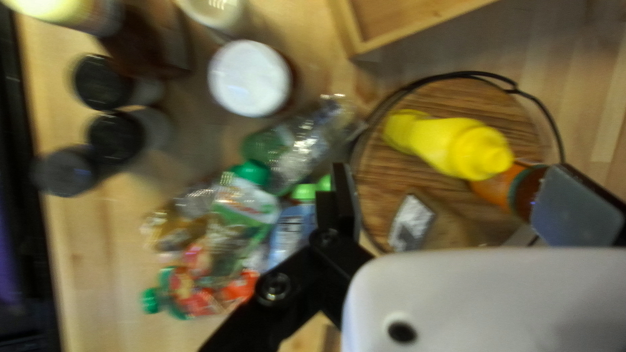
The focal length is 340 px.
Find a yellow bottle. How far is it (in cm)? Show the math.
Position in the image: (461, 146)
Opposite edges: (442, 172), (454, 117)
Apparent size = √((454 - 442)² + (172 - 117)²) = 56 px
Physical size ≈ 4.4 cm
Depth = focal length · physical size / apparent size = 340 · 4.4 / 56 = 26.7 cm
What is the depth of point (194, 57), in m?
0.37
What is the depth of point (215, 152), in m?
0.40
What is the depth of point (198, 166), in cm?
40.0
